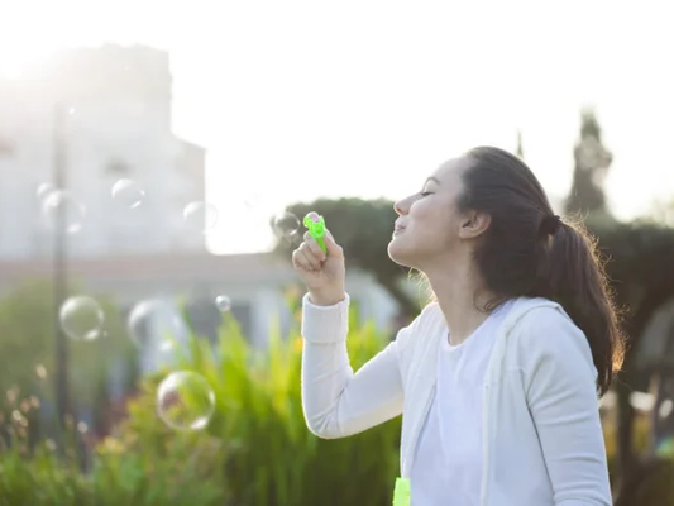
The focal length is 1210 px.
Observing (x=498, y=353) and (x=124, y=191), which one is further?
(x=124, y=191)

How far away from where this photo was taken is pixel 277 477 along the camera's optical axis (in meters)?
5.82

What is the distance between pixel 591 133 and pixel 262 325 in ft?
47.3

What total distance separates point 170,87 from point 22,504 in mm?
52305

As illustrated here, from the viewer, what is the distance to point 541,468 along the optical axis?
6.61 ft

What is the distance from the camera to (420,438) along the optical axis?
2179 millimetres

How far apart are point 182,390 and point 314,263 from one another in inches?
137

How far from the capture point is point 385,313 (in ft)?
97.5

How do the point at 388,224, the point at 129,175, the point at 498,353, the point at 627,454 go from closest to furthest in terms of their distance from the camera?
the point at 498,353, the point at 388,224, the point at 627,454, the point at 129,175

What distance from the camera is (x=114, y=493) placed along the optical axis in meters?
5.01

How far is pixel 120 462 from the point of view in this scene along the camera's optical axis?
5296mm

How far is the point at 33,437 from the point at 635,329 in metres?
4.52

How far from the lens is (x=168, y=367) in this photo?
724cm

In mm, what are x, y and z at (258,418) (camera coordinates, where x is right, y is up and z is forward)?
(-395, -832, 6093)

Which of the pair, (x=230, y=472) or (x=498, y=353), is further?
(x=230, y=472)

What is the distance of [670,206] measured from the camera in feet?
95.9

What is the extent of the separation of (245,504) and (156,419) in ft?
3.40

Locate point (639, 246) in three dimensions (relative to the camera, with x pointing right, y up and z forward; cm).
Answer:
(191, 4, 764)

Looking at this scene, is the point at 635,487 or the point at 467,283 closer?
the point at 467,283

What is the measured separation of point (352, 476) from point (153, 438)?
1297mm

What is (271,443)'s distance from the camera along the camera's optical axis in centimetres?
598

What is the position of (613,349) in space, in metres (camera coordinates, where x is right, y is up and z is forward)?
(0.53, -0.18, 2.29)

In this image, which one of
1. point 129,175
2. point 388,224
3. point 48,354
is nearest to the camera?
point 388,224
